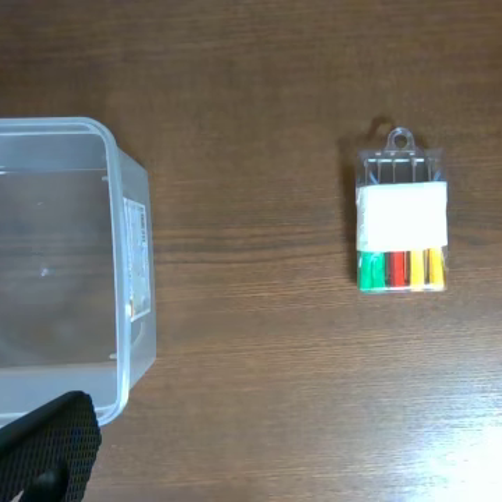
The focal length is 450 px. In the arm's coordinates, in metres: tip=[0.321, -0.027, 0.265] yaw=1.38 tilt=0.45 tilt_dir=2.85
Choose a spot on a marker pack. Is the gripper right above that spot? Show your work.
Marker pack: pixel (400, 222)
Where the gripper would land: (294, 298)
Offset right in the image ≈ 0.080 m
Offset up in the image ≈ 0.059 m
Image right, in the arm's axes = (cos(yaw), sin(yaw)) = (cos(1.38), sin(1.38)) = (0.190, 0.982)
Image up, in the arm's axes = (-sin(yaw), cos(yaw)) = (-0.982, 0.190)
Move = offset right × image right + offset up × image up = 0.080 × (0.190, 0.982) + 0.059 × (-0.982, 0.190) = (-0.043, 0.090) m
New position = tip + move = (0.321, -0.027) + (-0.043, 0.090) = (0.278, 0.063) m
Distance to move = √((-0.043)² + 0.090²) = 0.100 m
Lined up (within 0.02 m)? 0.100 ≥ 0.02, so no
